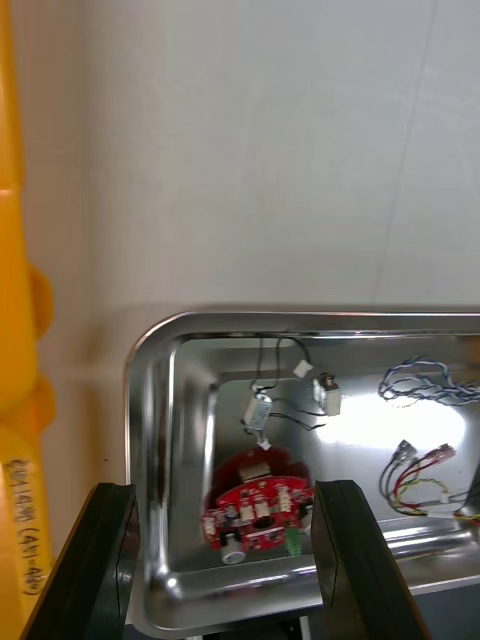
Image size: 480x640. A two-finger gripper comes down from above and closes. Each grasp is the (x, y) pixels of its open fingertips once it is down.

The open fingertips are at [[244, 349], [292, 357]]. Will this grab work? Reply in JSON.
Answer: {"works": false, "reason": "misses"}

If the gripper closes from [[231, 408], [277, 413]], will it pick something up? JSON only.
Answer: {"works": true}

